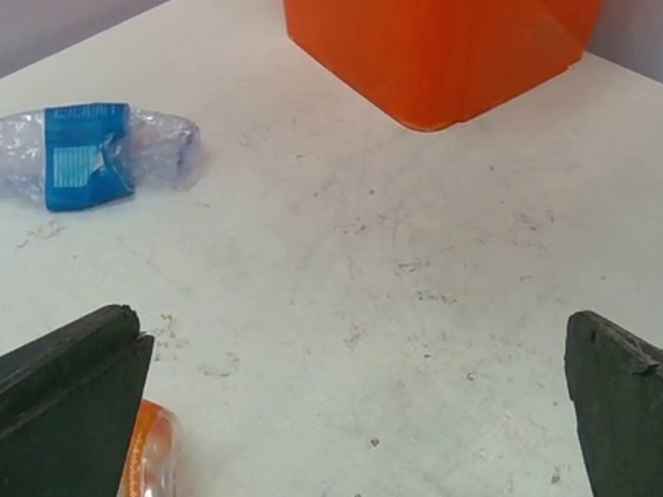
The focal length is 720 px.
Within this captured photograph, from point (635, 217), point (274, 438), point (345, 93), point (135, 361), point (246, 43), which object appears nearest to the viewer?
point (135, 361)

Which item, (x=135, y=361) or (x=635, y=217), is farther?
(x=635, y=217)

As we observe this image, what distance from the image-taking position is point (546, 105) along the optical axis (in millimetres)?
660

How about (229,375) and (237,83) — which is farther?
(237,83)

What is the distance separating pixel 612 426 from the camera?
0.383 feet

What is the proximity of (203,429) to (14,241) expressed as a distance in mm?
223

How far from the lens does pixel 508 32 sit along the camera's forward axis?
589mm

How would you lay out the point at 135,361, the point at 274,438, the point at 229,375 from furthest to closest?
the point at 229,375
the point at 274,438
the point at 135,361

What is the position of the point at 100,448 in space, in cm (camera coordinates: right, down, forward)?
(-4.0, 3.5, 12.8)

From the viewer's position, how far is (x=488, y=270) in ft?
1.717

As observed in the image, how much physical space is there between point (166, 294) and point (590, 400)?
1.366 feet

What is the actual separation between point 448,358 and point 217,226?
0.205 meters

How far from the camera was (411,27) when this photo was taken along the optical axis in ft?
1.826

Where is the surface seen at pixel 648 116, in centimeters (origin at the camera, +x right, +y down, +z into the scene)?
(29.6, -12.3, 64.7)

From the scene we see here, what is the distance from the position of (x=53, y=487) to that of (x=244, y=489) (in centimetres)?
32.0

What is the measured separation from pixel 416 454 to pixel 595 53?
1.764 feet

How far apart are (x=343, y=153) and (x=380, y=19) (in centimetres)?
11.5

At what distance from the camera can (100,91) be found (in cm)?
67.3

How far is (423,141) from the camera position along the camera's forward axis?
62.3 centimetres

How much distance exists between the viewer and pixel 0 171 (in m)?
0.566

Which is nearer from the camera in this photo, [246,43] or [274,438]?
[274,438]

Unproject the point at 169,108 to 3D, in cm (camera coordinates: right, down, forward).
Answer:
(-14.4, -12.6, 65.5)

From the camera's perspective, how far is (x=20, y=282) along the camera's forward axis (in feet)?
1.707
